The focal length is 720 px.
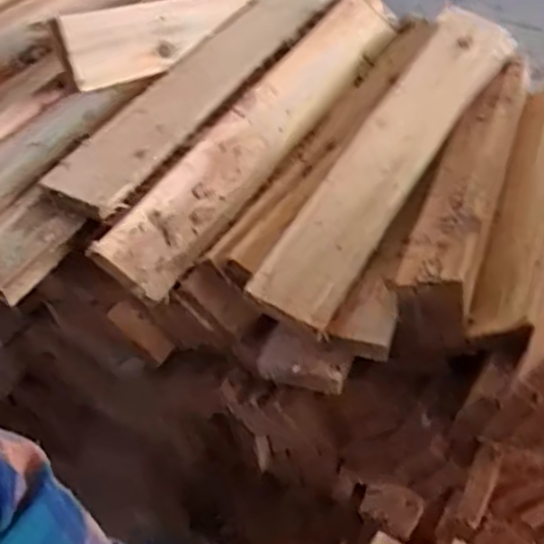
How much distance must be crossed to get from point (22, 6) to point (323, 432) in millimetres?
584

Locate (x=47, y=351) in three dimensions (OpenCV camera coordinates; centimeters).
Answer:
(-31.9, 11.3, 104.2)

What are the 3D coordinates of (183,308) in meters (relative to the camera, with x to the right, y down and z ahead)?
(-0.080, 0.034, 0.661)

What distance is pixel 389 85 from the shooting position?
779 millimetres

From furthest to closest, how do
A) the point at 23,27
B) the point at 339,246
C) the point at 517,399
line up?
the point at 23,27 → the point at 339,246 → the point at 517,399

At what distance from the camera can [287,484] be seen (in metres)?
0.859

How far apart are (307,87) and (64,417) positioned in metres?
0.633

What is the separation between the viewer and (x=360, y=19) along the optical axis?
84.4 cm

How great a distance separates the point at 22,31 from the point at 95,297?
1.126ft

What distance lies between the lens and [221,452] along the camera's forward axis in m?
0.875

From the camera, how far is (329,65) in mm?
808

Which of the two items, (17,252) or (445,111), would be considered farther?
(445,111)

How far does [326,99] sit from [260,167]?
0.127 m

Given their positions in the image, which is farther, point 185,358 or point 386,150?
point 185,358

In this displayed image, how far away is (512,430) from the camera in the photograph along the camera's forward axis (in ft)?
1.756

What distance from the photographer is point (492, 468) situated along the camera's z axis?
22.65 inches

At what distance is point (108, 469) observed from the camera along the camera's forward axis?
1132 mm

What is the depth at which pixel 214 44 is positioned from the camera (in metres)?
0.815

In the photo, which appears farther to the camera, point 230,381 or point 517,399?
point 230,381

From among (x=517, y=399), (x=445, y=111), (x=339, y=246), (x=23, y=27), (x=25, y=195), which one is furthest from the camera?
(x=23, y=27)

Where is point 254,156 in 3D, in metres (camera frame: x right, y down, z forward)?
(-0.017, -0.114, 0.718)

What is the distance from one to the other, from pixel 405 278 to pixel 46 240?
0.319 meters

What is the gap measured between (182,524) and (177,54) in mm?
725
